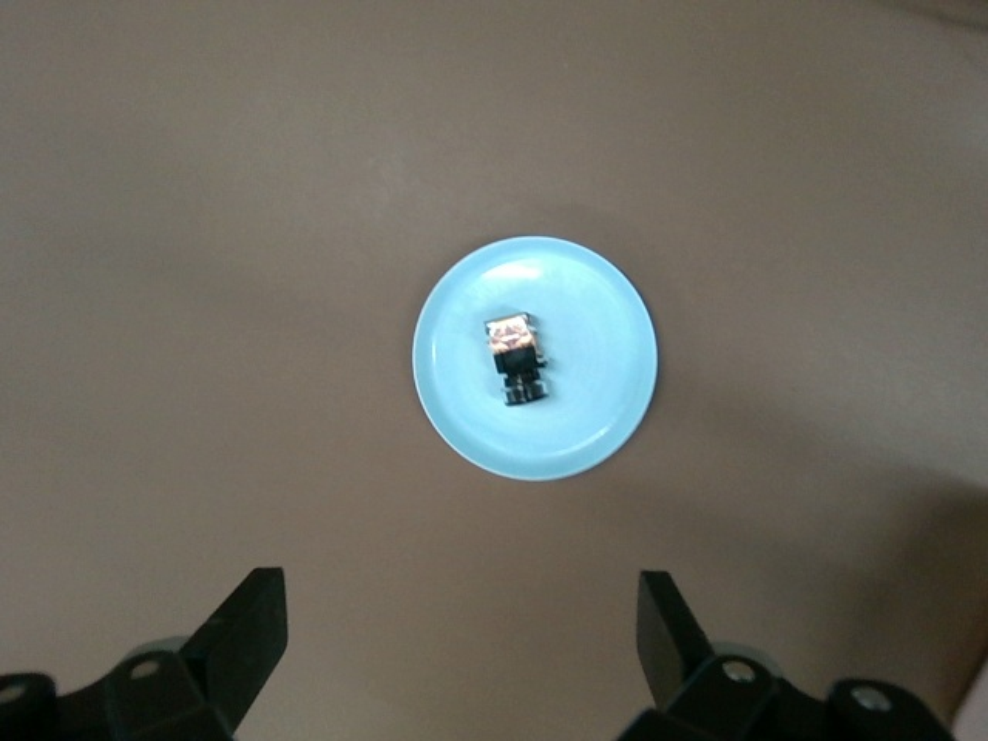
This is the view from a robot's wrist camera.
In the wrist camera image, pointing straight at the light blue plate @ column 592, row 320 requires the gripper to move up.
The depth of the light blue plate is 455 mm.
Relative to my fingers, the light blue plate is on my right.
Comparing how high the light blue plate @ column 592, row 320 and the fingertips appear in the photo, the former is higher.
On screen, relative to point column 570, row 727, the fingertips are higher.
